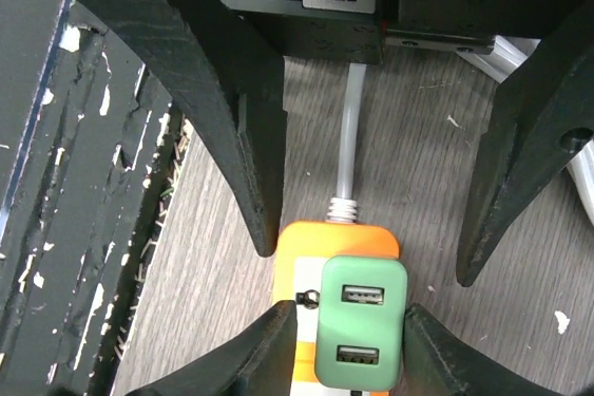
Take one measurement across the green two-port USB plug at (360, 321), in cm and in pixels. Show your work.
Actual size ≈ 3.9 cm
Endpoints: (355, 390), (366, 256)
Size in pixels = √((366 − 355)² + (390 − 256)²) = 134 px
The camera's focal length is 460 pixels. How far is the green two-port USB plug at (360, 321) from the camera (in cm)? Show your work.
Distance from the camera = focal length × actual size ÷ size in pixels = 460 × 3.9 ÷ 134 = 13.4 cm
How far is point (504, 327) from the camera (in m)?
0.211
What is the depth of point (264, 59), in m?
0.152
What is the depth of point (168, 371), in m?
0.210
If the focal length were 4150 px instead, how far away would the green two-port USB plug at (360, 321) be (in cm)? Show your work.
Distance from the camera = focal length × actual size ÷ size in pixels = 4150 × 3.9 ÷ 134 = 120.8 cm
